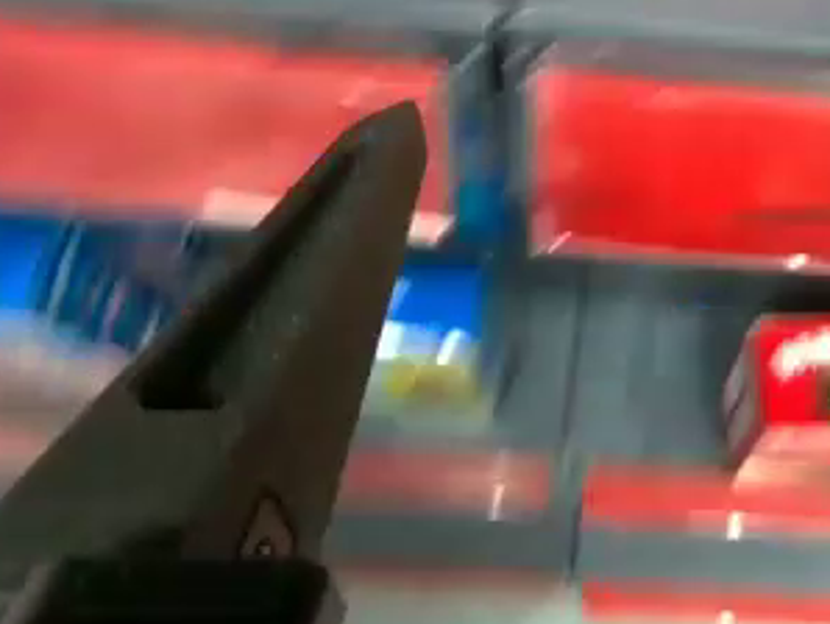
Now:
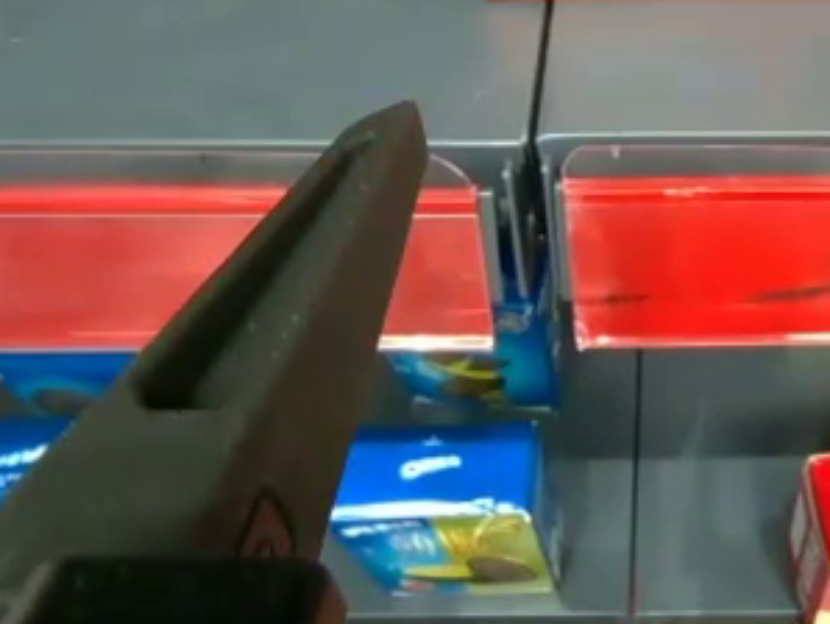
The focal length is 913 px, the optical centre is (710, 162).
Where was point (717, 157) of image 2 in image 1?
[706, 64]
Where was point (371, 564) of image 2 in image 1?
hidden
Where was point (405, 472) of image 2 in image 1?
hidden
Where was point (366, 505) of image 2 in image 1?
hidden
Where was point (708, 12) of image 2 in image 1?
out of view
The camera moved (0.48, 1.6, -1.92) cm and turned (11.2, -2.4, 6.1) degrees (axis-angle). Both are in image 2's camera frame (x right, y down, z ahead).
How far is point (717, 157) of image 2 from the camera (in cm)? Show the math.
In image 1: (706, 64)
Lens distortion: small
Corrected for the turn = (706, 64) rotated by (-11.2, 2.4, -6.1) degrees = (743, 242)
Disparity in y = 242 - 157 = 85 px
Pixels from centre = 242 - 162 = 80 px
Depth = (focal length * move down - pixels from centre * move ahead) / disparity = (913 * 1.6 - 80 * (-1.92)) / 85 = (1460.8 - (-153.6)) / 85 = 1614.4 / 85 = 19.0 cm
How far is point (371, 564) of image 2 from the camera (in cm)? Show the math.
In image 1: hidden, so can't triangulate
Depth ~ 45.3 cm
